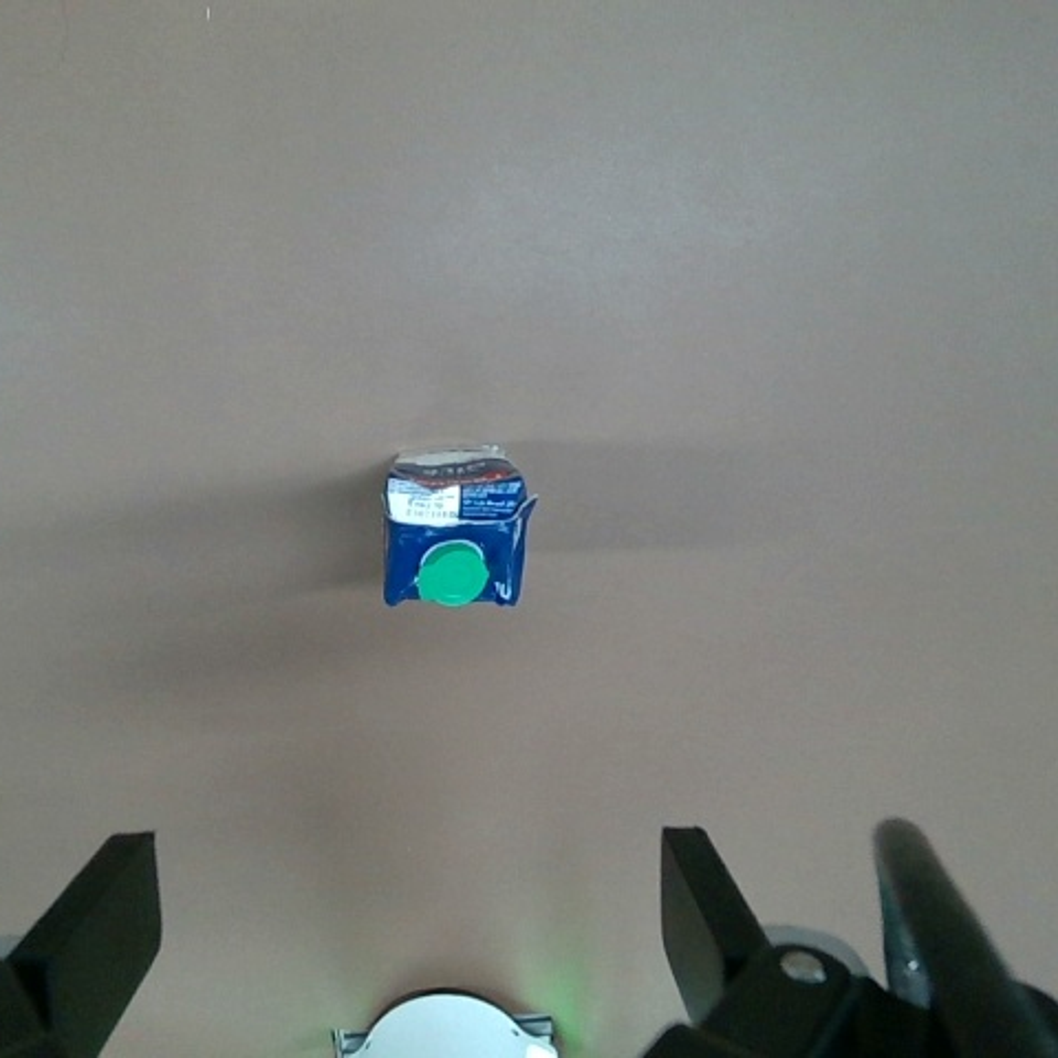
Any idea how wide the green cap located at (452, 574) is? Just about 1.3 in.
